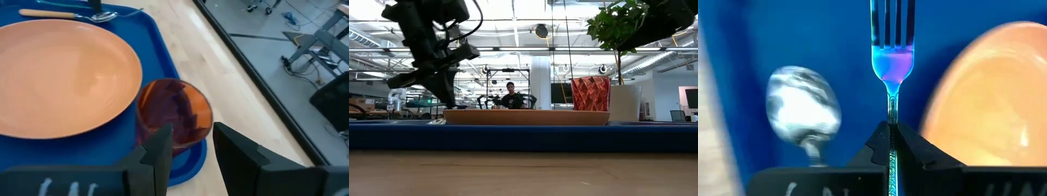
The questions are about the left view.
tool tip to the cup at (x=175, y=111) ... 115 mm
